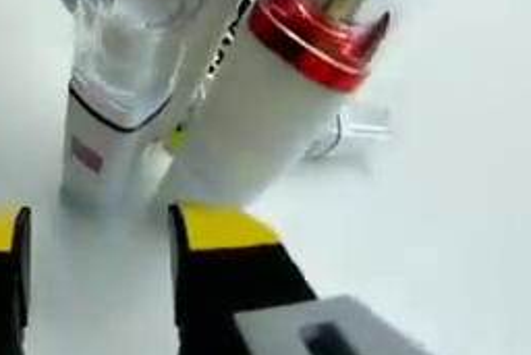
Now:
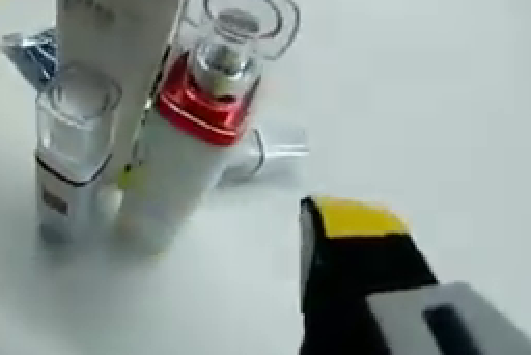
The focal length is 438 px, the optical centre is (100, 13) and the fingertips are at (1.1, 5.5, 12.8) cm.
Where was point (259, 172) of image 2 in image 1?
[332, 151]
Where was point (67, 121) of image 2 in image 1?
[128, 24]
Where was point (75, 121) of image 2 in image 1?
[139, 25]
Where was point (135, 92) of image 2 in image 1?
[218, 8]
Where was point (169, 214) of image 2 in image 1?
[229, 188]
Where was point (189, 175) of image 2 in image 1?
[275, 132]
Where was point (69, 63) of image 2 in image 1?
out of view
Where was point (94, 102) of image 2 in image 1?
[164, 6]
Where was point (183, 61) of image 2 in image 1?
out of view
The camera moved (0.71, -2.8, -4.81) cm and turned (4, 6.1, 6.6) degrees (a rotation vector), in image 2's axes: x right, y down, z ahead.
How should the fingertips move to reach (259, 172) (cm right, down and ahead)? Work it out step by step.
Match in image 1: (332, 151)
Lens distortion: too large to triangulate
Estimated depth ≈ 26.9 cm
Right of the camera ≈ 10.8 cm
Down from the camera ≈ 10.8 cm
Offset = (right, down, depth) - fingertips = (10.8, 10.8, 26.9) - (1.1, 5.5, 12.8) = (9.7, 5.3, 14.1) cm
If I closed now, would that point be between the fingertips? no
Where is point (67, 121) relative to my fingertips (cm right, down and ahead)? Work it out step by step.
Match in image 1: (128, 24)
Lens distortion: small
With the camera's turn undone = (128, 24) rotated by (-4, -6.1, -6.6) degrees = (84, 54)
Parallax in y = 54 - 121 = -67 px
Pixels from centre = 54 - 13 = 41 px
Depth = (focal length * move down - pixels from centre * move ahead) / parallax = (438 * (-2.8) - 41 * (-4.81)) / (-67) = (-1226.4 - (-197.21)) / (-67) = -1029.19 / (-67) = 15.4 cm
Right of the camera = (x - centre x) * depth / focal length = (67 - 100) * 15.4 / 438 = -1.2 cm
Down from the camera = (y - centre y) * depth / focal length = (121 - 13) * 15.4 / 438 = 3.8 cm
Offset = (right, down, depth) - fingertips = (-1.2, 3.8, 15.4) - (1.1, 5.5, 12.8) = (-2.3, -1.7, 2.6) cm
If I closed now, would that point be between the fingertips? no
